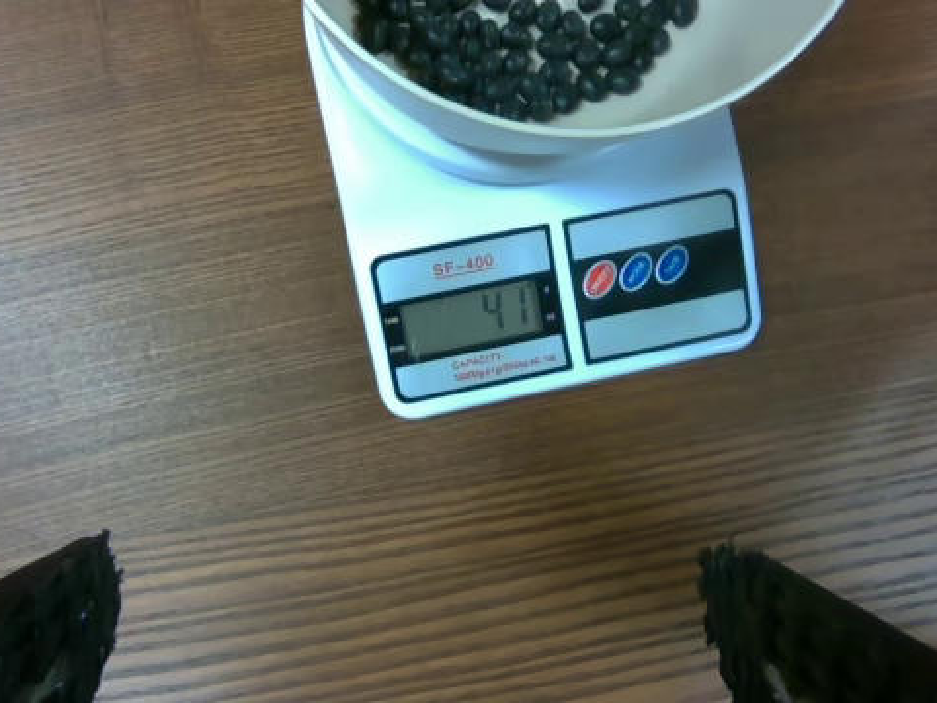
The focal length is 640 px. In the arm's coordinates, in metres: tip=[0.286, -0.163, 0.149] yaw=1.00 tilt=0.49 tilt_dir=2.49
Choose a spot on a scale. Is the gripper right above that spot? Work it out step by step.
Scale: at (670, 323)
Where the gripper would land: (406, 449)
Offset right in the image ≈ 0.100 m
Offset up in the image ≈ 0.051 m
Image right, in the arm's axes = (cos(yaw), sin(yaw)) = (cos(1.00), sin(1.00)) = (0.540, 0.841)
Image up, in the arm's axes = (-sin(yaw), cos(yaw)) = (-0.841, 0.540)
Move = offset right × image right + offset up × image up = 0.100 × (0.540, 0.841) + 0.051 × (-0.841, 0.540) = (0.011, 0.112) m
Target = tip + move = (0.286, -0.163) + (0.011, 0.112) = (0.297, -0.051) m
Distance to move = √(0.011² + 0.112²) = 0.113 m
Lined up (within 0.02 m)? 0.113 ≥ 0.02, so no
